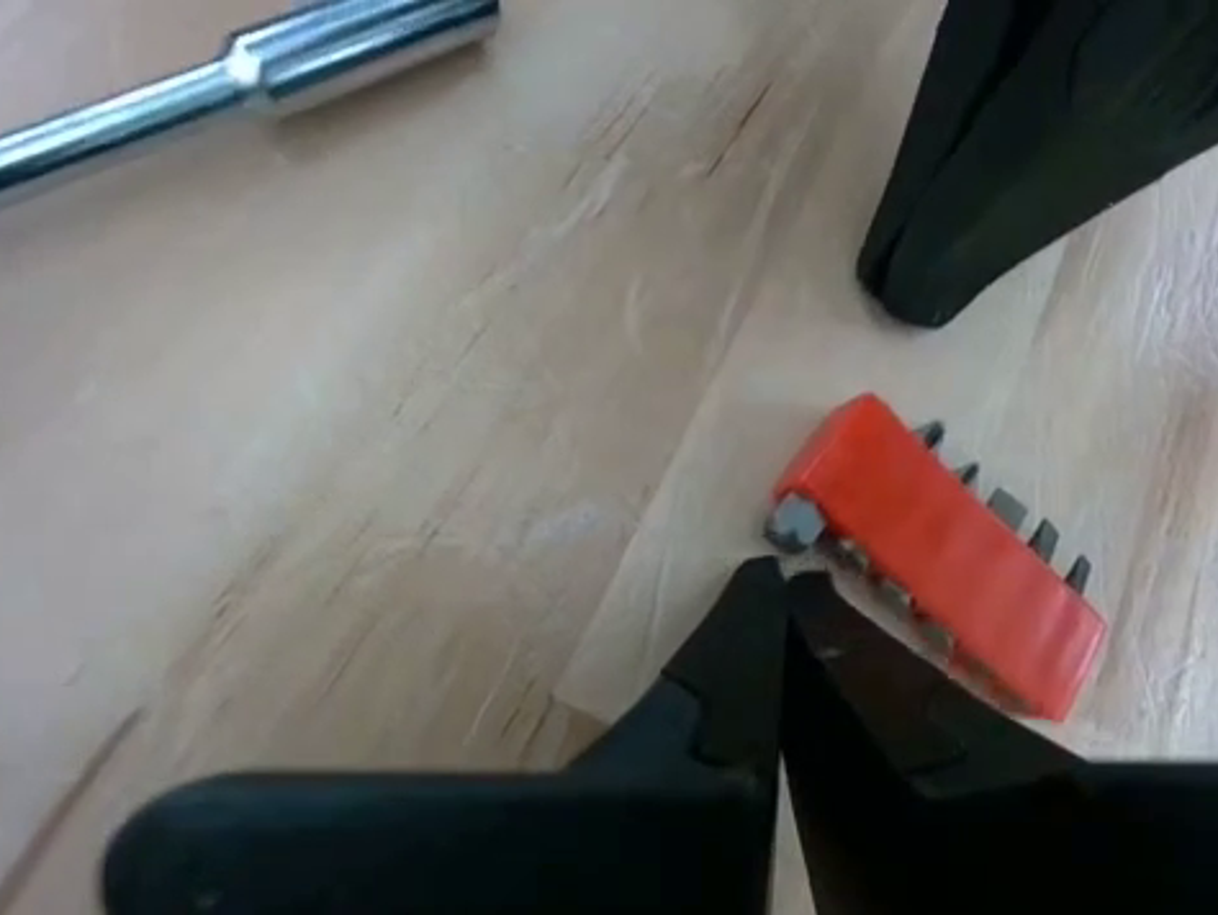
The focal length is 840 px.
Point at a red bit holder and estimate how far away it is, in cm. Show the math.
Pixel: (944, 556)
Endpoints: (803, 447), (1096, 657)
Size in pixels = sqrt((1096 - 803)^2 + (657 - 447)^2) = 360 px
Actual size: about 5.2 cm
Distance = focal length * actual size / size in pixels = 840 * 5.2 / 360 = 12.1 cm
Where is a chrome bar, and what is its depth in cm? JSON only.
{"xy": [188, 96], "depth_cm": 9.3}
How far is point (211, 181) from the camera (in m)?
0.10
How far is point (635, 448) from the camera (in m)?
0.11
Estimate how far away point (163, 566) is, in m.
0.09
